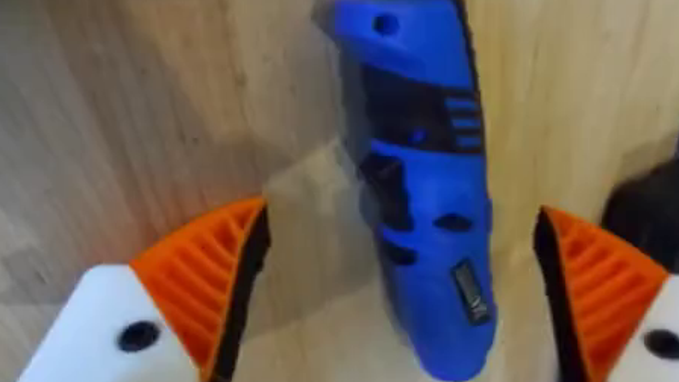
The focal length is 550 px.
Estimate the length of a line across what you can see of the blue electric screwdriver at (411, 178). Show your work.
Physical span ≈ 4.3 cm
Endpoints: (369, 186), (484, 166)
Span in the image = sqrt((484 - 369)^2 + (186 - 166)^2) = 117 px
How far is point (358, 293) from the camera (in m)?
0.258
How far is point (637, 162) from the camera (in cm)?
37.8
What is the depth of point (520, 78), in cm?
25.7
